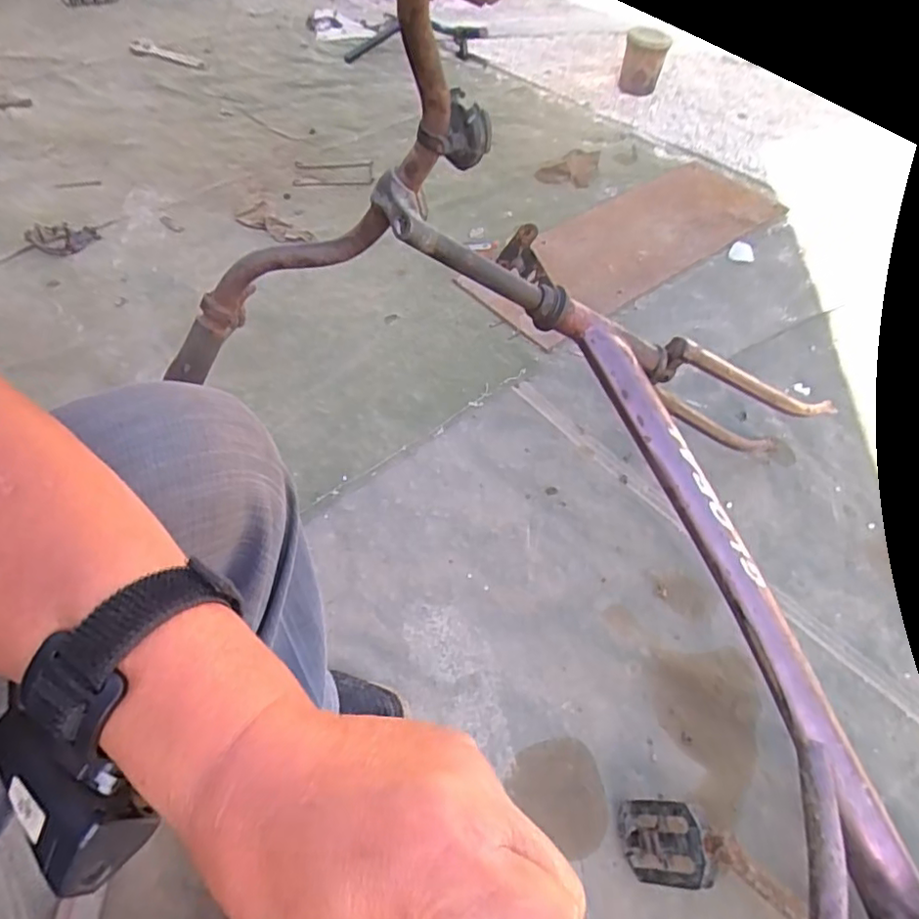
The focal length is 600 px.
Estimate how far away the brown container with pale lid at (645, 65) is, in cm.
135.3
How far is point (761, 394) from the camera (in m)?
0.705
